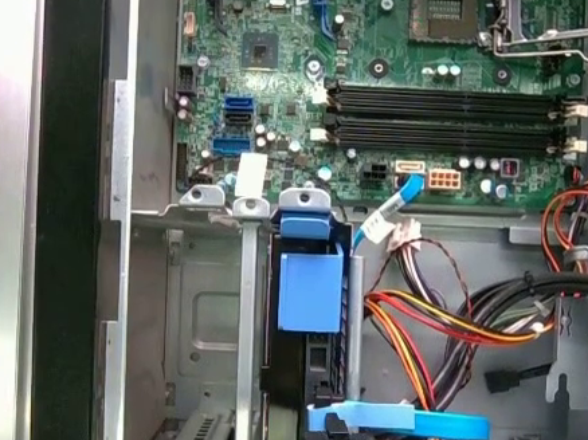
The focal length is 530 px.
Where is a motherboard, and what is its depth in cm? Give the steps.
Location: (338, 59)
Endpoints: (178, 61), (582, 69)
Size in the image = √((582 − 178)² + (69 − 61)²) = 404 px
Real size ≈ 24.2 cm
Distance = focal length × real size ÷ size in the image = 530 × 24.2 ÷ 404 = 31.7 cm
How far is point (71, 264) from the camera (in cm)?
16.0
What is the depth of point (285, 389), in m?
0.185
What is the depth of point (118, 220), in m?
0.167
